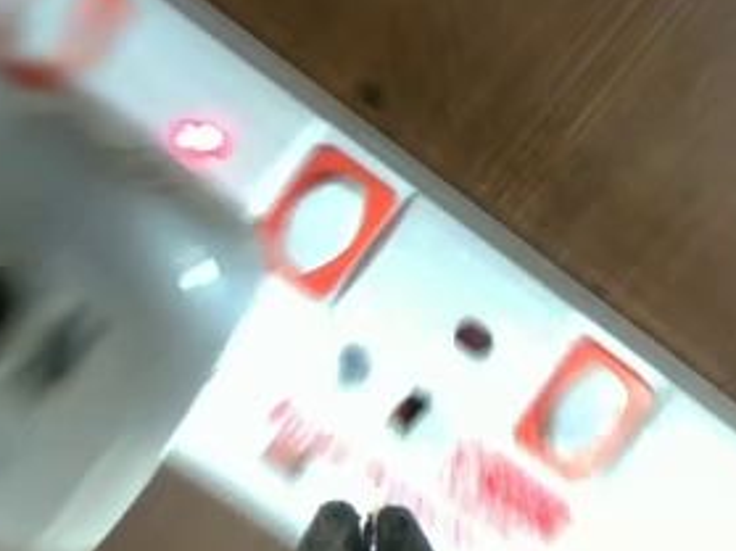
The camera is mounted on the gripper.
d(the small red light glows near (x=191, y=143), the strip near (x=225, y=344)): 3.2 cm.
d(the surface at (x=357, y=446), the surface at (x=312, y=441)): 0.8 cm.
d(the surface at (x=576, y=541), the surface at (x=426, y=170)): 7.2 cm.
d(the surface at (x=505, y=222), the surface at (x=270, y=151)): 5.0 cm.
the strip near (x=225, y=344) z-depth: 13.7 cm.
